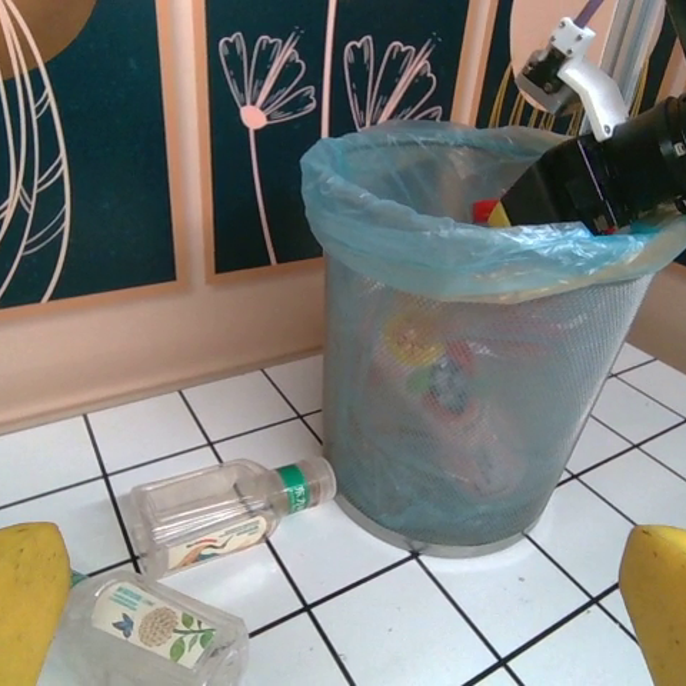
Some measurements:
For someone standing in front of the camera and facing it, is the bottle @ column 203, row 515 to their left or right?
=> right
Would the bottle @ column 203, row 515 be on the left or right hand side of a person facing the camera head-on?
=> right
